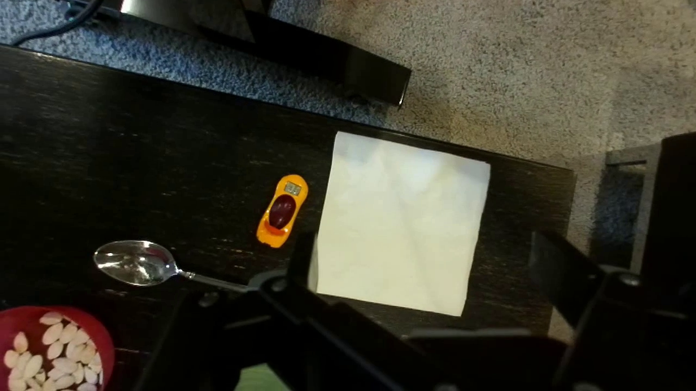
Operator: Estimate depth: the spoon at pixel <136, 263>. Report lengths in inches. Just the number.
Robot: 14.8
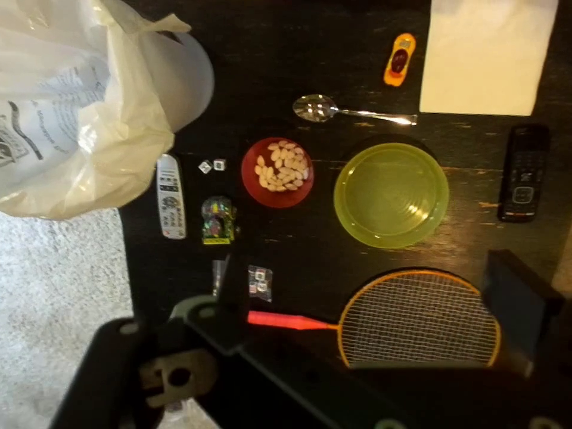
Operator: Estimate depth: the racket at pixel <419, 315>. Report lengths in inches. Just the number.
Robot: 32.7
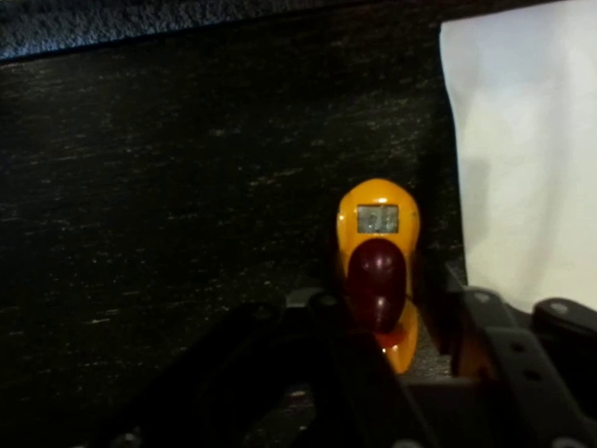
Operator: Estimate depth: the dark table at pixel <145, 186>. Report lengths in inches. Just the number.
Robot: 7.1
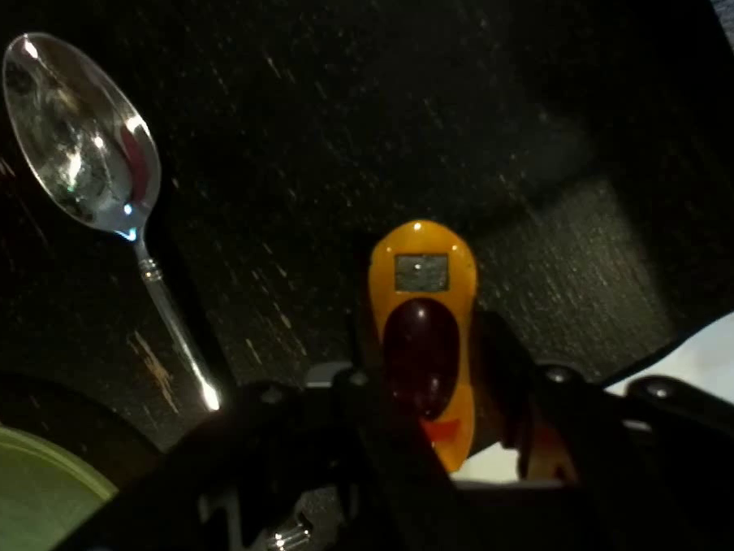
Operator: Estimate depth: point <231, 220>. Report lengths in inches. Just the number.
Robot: 8.2
